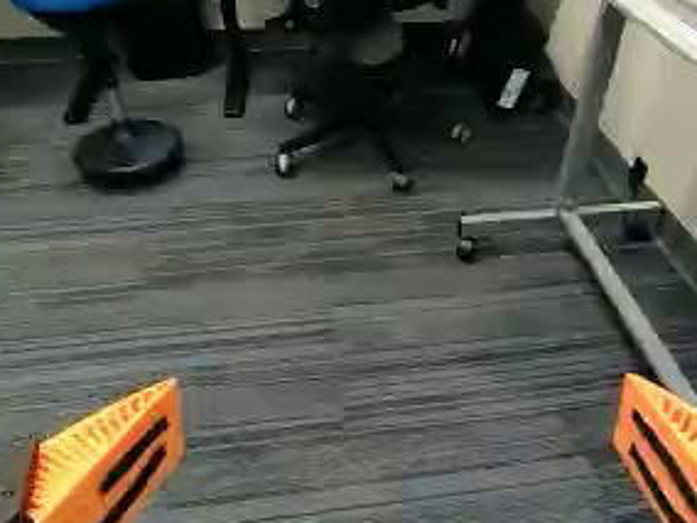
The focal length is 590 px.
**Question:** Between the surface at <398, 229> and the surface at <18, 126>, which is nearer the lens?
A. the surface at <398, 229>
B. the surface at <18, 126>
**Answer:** A

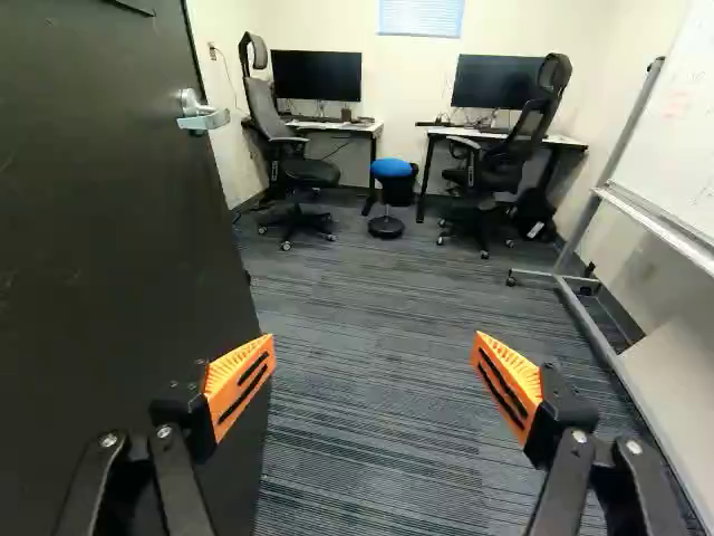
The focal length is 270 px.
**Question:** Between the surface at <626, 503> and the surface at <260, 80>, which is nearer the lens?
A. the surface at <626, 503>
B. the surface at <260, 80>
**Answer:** A

